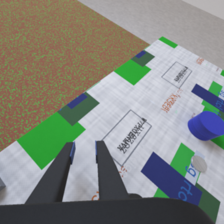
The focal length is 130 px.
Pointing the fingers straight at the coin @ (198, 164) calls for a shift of 0.139 meters right and 0.044 meters down.
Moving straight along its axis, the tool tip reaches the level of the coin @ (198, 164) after 0.024 meters.
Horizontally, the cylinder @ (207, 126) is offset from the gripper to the right.
